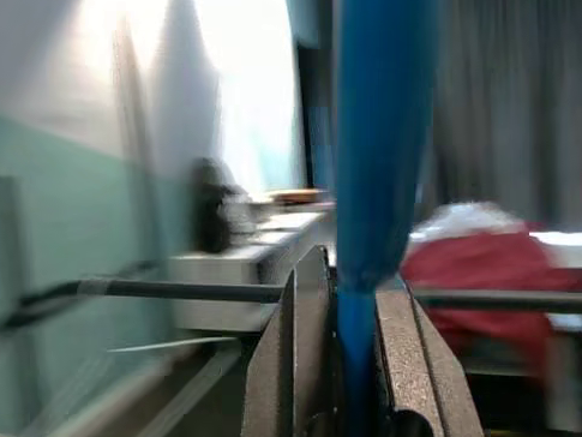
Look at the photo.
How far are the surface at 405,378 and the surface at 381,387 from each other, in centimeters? 0.5
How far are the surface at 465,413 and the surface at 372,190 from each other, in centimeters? 3.5
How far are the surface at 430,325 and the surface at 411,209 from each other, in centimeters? 2.3
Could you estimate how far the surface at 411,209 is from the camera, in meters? 0.068
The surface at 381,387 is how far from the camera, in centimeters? 7.3
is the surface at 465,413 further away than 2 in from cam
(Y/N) Y
